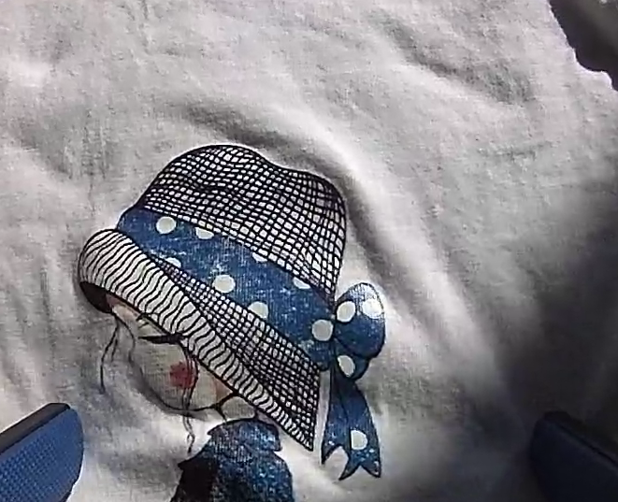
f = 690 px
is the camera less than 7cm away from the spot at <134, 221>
No
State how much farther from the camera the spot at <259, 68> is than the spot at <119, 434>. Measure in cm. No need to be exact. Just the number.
3
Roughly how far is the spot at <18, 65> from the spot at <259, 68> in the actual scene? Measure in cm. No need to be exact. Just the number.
7
